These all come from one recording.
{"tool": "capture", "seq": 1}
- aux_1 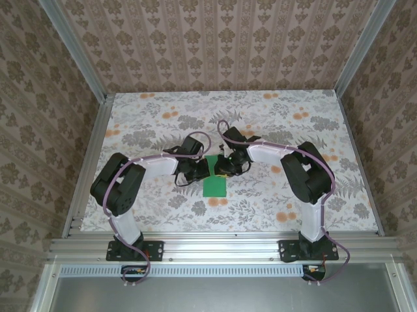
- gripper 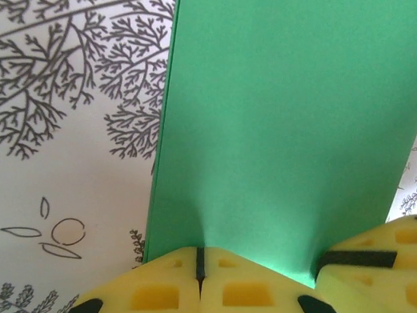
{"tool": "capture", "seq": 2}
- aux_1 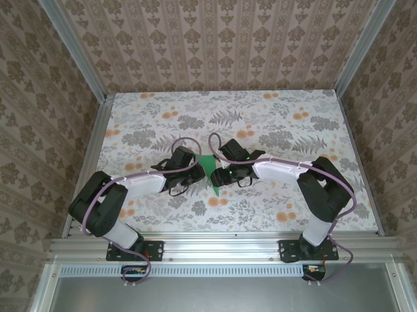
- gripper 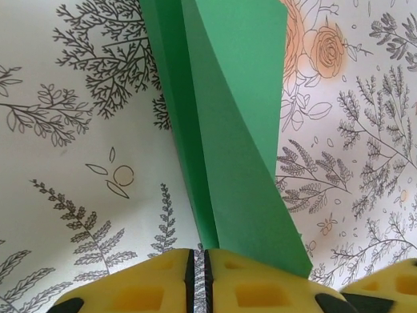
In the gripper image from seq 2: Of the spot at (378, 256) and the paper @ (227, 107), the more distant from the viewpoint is the spot at (378, 256).
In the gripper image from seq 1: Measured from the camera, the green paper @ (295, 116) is 9.2 centimeters away.
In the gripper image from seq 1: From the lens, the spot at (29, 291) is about 7.1 centimeters away.
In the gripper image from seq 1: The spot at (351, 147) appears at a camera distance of 10.8 centimeters.
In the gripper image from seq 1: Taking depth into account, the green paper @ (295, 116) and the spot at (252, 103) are 1.6 centimeters apart.
